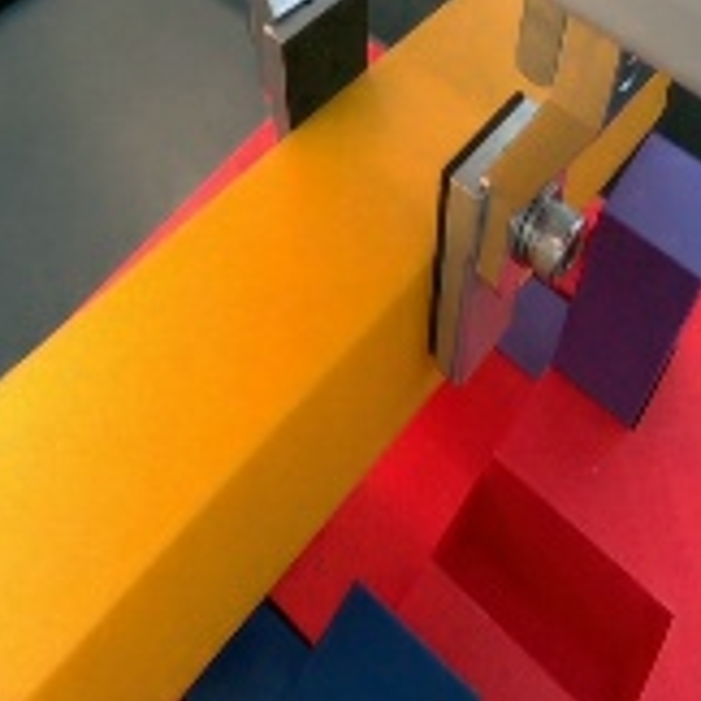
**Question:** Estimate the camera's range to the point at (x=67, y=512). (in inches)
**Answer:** Depth: 3.5 inches.

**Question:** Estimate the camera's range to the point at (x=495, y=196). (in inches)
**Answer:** Depth: 4.1 inches.

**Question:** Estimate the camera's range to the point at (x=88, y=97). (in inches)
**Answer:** Depth: 14.5 inches.

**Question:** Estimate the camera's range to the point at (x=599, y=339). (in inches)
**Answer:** Depth: 8.0 inches.

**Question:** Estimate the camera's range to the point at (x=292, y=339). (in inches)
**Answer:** Depth: 4.2 inches.

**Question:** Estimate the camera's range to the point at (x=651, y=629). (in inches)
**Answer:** Depth: 7.7 inches.

